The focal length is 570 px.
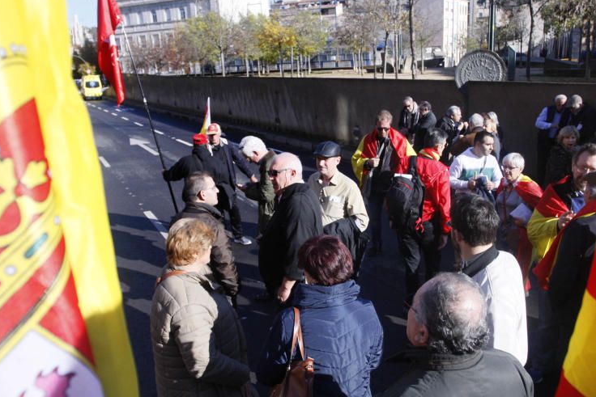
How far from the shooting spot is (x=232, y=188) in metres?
7.10

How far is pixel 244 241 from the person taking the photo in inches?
306

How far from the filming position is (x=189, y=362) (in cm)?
255

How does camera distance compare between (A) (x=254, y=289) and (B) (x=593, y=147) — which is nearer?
(B) (x=593, y=147)

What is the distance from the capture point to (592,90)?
27.3ft

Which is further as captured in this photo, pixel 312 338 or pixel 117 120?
pixel 117 120

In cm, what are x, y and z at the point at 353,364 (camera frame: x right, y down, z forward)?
(24, 71, 244)

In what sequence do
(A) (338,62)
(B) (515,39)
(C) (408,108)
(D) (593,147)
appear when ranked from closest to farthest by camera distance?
(D) (593,147), (C) (408,108), (B) (515,39), (A) (338,62)

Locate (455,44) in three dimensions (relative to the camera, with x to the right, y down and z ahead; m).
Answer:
(15.23, -14.96, 54.89)

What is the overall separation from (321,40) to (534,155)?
35.7 metres

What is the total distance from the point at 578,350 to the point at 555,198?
2889 mm

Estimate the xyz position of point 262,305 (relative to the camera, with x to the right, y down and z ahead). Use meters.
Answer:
(-0.35, 1.07, 5.69)

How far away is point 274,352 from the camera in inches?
94.8

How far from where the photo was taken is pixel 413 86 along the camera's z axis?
12.7 meters

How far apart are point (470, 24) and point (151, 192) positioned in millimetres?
52429

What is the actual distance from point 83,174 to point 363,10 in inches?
1374

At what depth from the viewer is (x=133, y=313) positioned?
18.4 feet

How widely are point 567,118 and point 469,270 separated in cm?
638

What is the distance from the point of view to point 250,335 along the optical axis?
16.6 feet

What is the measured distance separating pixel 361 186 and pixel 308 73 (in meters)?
39.3

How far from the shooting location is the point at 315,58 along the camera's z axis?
58051 mm

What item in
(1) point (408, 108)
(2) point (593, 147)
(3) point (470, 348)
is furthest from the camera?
(1) point (408, 108)

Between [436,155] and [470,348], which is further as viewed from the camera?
[436,155]
